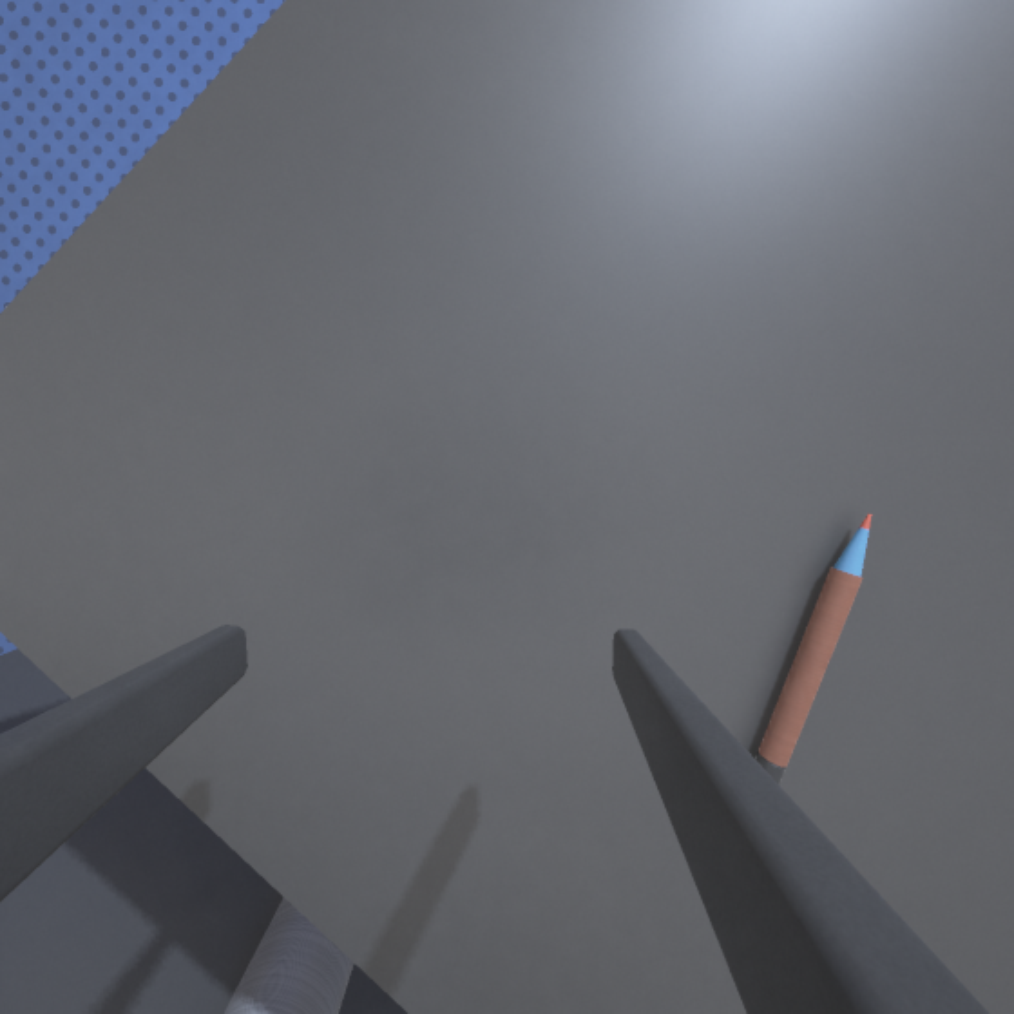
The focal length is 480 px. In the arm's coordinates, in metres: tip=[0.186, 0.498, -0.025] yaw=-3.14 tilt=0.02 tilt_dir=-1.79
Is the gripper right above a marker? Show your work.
Marker: pixel (813, 656)
Spot straight below the gripper: (454, 591)
Error right in the picture ≈ 0.143 m
Error up in the picture ≈ -0.021 m
Picture right, in the arm's axes = (cos(yaw), sin(yaw)) = (cos(-3.14), sin(-3.14)) = (-1.000, -0.002)
Picture up, in the arm's axes = (-sin(yaw), cos(yaw)) = (0.002, -1.000)
Move = error right × picture right + error up × picture up = 0.143 × (-1.000, -0.002) + (-0.021) × (0.002, -1.000) = (-0.143, 0.021) m
Target = tip + move = (0.186, 0.498) + (-0.143, 0.021) = (0.043, 0.519) m
Distance to move = √((-0.143)² + 0.021²) = 0.145 m
Lined up (within 0.02 m)? 0.145 ≥ 0.02, so no
